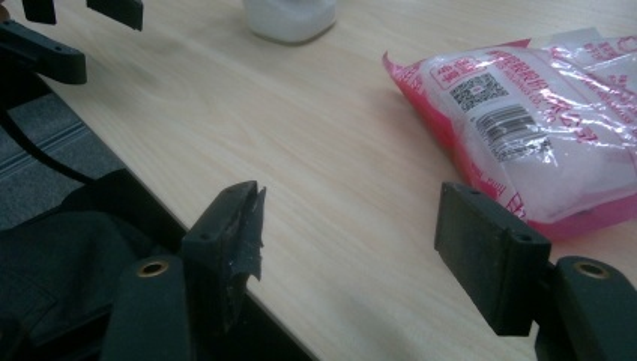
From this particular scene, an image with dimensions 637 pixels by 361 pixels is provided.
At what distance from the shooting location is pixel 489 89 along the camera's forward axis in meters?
0.157

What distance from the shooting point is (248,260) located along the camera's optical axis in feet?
0.257

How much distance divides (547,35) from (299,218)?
270mm

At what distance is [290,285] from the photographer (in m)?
0.150

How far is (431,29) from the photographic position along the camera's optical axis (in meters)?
0.294

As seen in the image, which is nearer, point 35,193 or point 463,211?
point 463,211

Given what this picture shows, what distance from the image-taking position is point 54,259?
24.0cm

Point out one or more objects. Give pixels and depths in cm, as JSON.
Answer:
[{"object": "bag", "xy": [541, 128], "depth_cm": 13.4}]

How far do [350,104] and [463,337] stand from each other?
0.159 meters

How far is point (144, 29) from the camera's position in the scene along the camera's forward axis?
33.4 centimetres

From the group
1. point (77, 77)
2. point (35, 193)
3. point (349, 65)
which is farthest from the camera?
point (35, 193)

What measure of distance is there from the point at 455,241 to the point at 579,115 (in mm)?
96

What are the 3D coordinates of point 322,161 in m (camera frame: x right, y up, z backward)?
(0.003, 0.011, -0.199)

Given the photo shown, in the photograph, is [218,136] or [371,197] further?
[218,136]

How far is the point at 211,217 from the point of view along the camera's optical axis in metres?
0.076

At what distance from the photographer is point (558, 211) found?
0.130 m

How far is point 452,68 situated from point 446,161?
0.053 m

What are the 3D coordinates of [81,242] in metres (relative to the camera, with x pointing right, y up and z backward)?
(-0.184, -0.049, -0.252)
